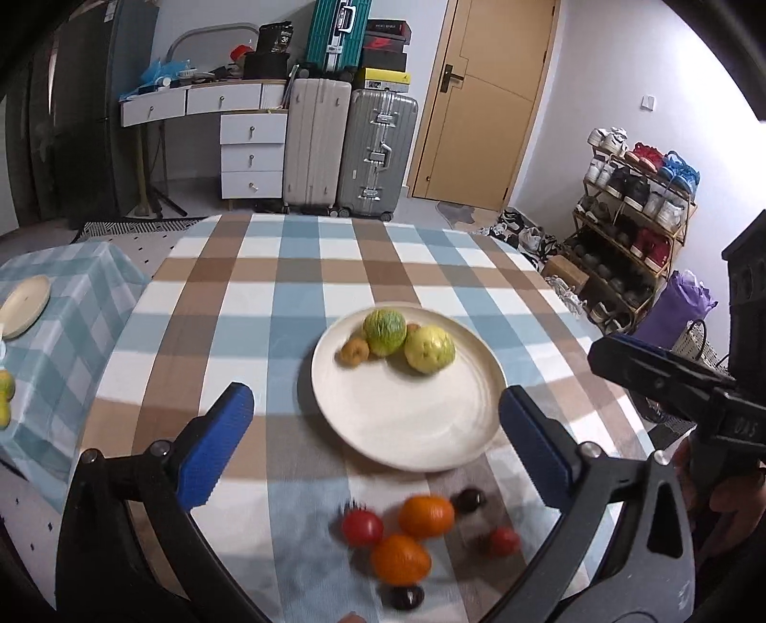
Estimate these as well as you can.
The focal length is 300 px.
[request] A shout from the camera bounces off each object. Which of the green fruit at pixel (x=384, y=325) or the tomato at pixel (x=363, y=526) sends its echo back quicker?
[reply] The tomato.
[request] Suppose a lens blur is added that grows stronger with distance from the camera. Which of the green fruit at pixel (x=384, y=325) or the tomato at pixel (x=363, y=526) would be more blurred?
[reply] The green fruit.
